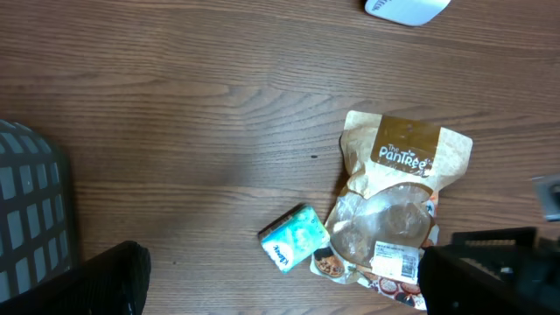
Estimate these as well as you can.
Give the horizontal offset in the image from the fingertips to the teal packet.
0.017 meters to the right, more or less.

What is the depth gap between the gripper fingertips and the teal packet, along the approach direction only?
The teal packet is 0.196 meters ahead.

How far must you still advance to be level with the grey gridded bin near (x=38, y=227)?
I'd say 0.113 meters.

